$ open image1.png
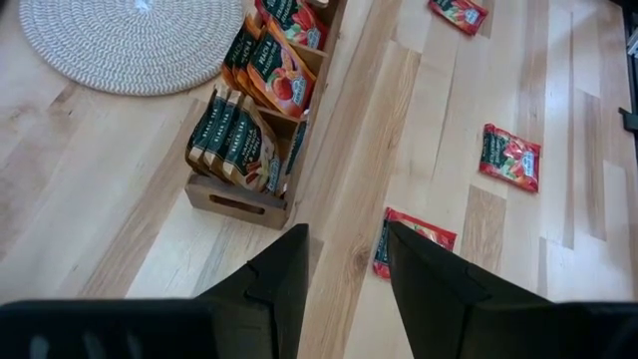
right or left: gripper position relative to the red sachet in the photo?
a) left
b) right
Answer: a
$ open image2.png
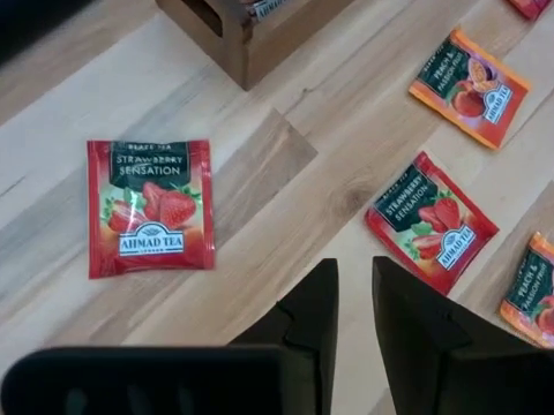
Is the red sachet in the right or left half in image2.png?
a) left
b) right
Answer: a
